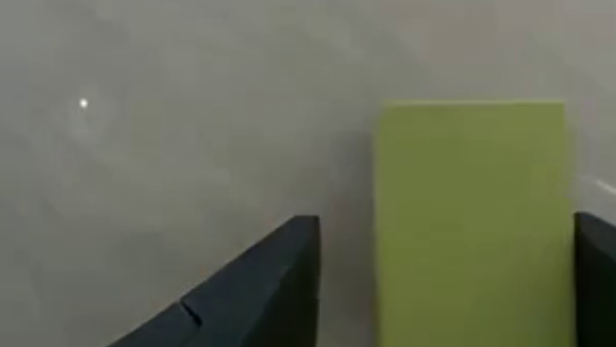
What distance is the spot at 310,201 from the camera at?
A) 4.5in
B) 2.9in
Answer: A
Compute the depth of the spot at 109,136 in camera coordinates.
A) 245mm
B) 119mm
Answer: B
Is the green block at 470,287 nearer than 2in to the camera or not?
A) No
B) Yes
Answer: A
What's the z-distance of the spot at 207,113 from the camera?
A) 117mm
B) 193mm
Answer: A
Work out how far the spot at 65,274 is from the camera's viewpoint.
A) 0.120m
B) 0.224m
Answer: A
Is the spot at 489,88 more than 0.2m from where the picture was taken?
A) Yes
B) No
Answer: B
